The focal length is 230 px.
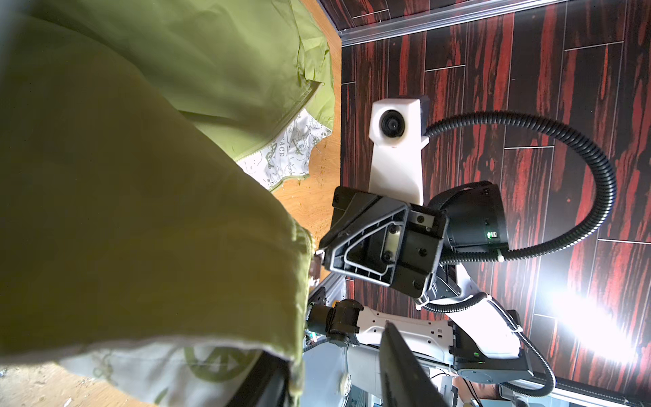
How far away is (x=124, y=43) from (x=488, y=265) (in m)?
0.882

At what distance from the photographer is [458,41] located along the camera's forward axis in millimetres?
666

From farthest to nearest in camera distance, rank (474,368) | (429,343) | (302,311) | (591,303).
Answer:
1. (591,303)
2. (429,343)
3. (474,368)
4. (302,311)

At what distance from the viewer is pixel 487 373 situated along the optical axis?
15.57 inches

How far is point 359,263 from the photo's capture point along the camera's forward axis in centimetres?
16.3

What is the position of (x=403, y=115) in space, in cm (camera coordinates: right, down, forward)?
(4.8, -6.1, 16.1)

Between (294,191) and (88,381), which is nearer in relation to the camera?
(88,381)

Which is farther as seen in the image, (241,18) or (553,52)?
(553,52)

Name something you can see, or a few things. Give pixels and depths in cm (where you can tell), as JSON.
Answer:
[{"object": "hard white glare", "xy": [592, 317], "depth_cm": 63.5}, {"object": "jacket", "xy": [123, 211]}]

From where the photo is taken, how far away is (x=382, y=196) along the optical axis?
203 mm

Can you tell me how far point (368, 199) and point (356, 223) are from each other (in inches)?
1.06

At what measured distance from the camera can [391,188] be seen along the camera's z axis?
19.5 centimetres

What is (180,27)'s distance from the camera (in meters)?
0.216

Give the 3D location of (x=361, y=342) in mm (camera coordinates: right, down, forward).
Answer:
(58, 282, 514)

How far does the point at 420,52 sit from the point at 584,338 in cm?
91.6

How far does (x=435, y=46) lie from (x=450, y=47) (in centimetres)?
4.3

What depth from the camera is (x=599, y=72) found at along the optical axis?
568 mm

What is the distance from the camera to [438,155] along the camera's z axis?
28.39 inches
